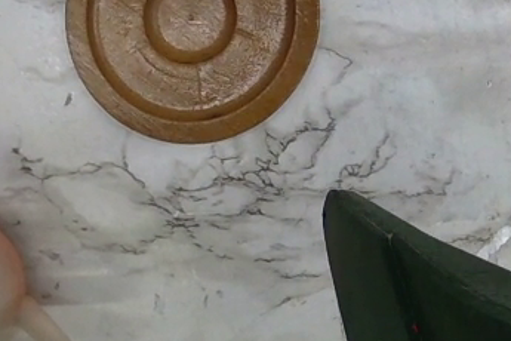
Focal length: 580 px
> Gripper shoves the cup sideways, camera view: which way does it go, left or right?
left
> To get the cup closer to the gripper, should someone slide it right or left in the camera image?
right
